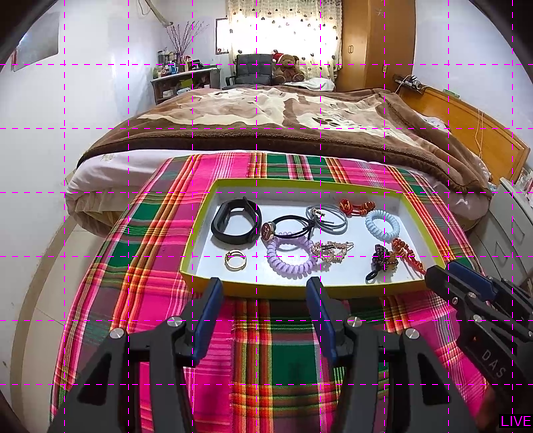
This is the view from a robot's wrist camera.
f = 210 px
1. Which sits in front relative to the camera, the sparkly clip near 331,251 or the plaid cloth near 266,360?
The plaid cloth.
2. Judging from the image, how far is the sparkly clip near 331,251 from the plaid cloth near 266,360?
133 mm.
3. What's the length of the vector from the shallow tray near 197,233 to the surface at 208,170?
173 mm.
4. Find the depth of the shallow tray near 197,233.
209 mm.
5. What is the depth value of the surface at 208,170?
342 mm.
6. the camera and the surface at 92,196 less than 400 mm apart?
No.
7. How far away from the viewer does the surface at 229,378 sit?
130 mm.
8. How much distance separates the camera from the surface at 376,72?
1270 mm.
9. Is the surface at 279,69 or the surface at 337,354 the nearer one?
The surface at 337,354.
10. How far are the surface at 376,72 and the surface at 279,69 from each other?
1114 mm.
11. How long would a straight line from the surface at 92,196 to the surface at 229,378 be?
669 mm.
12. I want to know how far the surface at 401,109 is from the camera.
998 mm.
